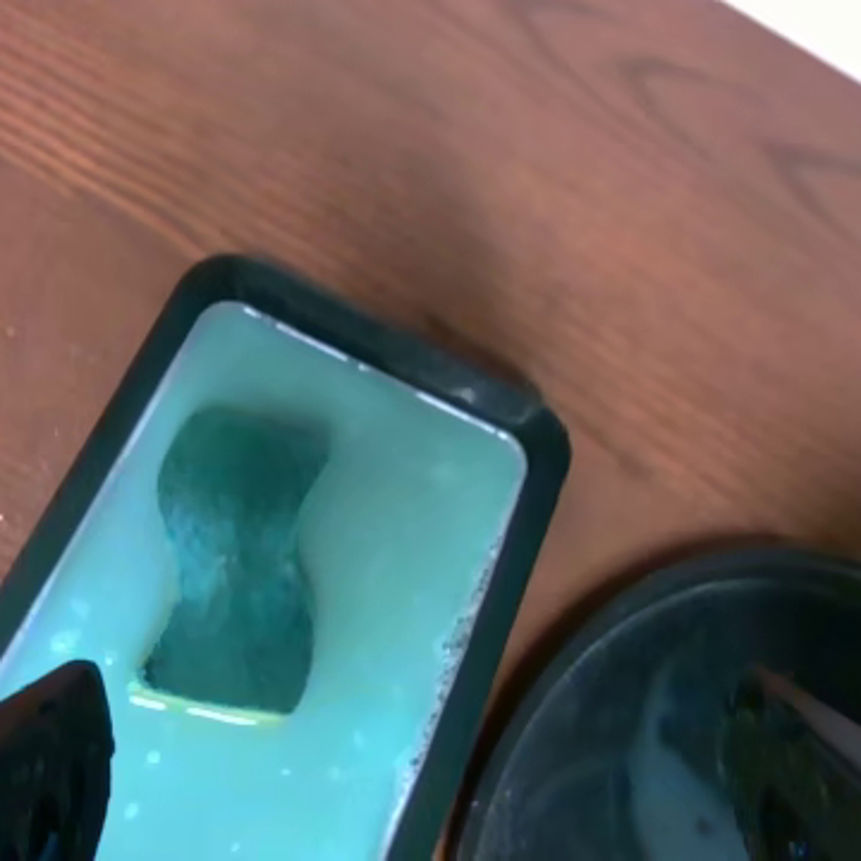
Please report the distance between the fingertips and the green tray at (539,465). I need it in millimetres. Format: JSON
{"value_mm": 290}
Give me the side offset to the sponge at (230,560), measured from the fingertips. I need it in millimetres. Format: JSON Count right as positive.
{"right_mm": -75}
Please estimate how far the sponge at (230,560) lies ahead of the gripper tips along its pointing axis. I need it in millimetres. Format: JSON
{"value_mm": 187}
